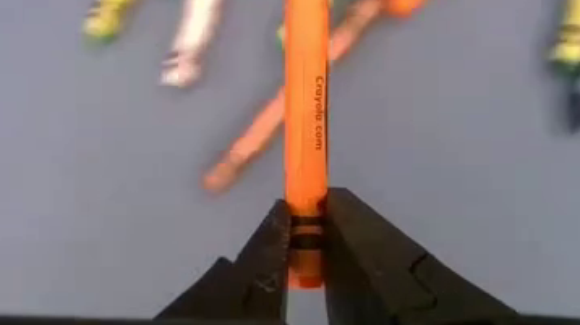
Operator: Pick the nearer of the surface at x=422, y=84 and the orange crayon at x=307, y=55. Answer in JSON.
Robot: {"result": "orange crayon at x=307, y=55"}
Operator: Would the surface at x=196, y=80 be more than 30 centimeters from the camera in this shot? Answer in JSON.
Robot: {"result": false}
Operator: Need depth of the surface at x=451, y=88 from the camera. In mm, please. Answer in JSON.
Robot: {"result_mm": 177}
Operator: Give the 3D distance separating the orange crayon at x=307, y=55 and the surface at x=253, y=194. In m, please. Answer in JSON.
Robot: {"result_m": 0.087}
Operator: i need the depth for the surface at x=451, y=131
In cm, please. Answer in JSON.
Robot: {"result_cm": 17.8}
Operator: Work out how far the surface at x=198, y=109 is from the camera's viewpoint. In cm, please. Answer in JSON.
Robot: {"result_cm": 17.6}
